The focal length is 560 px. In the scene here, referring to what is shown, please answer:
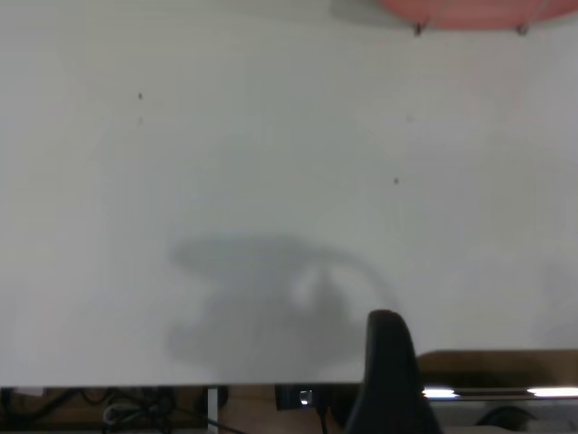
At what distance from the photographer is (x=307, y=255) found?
38.3 centimetres

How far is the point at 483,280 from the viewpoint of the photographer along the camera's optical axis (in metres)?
0.378

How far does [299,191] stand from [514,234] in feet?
0.490

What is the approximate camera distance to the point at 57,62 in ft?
1.347

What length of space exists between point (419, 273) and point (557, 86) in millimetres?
172

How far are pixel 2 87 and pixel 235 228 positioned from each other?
0.197 metres

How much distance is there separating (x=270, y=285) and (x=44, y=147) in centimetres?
18.8

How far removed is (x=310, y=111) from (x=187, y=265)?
142mm

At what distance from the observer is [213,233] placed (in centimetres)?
38.8

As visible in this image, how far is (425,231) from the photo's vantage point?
1.254ft

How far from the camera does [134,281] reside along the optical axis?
0.386 meters

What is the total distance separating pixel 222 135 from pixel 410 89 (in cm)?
14.1

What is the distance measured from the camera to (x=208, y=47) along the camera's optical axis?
0.419m

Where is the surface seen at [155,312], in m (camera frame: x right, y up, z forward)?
(-0.091, -0.065, 0.383)

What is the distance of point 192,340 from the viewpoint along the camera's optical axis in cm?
38.0

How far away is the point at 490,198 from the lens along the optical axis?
0.383 meters

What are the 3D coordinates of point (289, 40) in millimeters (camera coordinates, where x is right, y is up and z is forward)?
(0, 132, 422)

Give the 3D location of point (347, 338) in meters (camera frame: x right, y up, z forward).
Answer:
(0.040, -0.082, 0.376)
